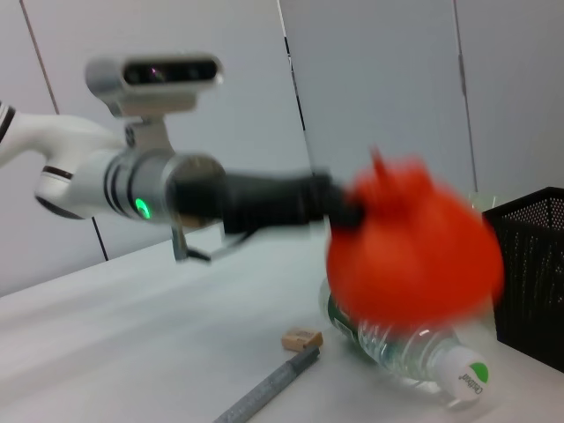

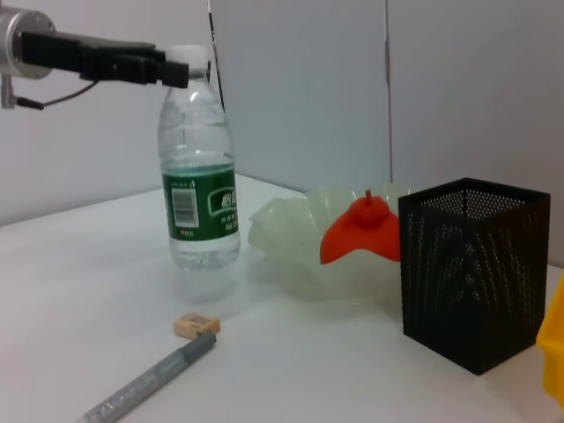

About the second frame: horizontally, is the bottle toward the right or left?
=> Left
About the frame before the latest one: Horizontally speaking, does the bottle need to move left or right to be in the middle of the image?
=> Left
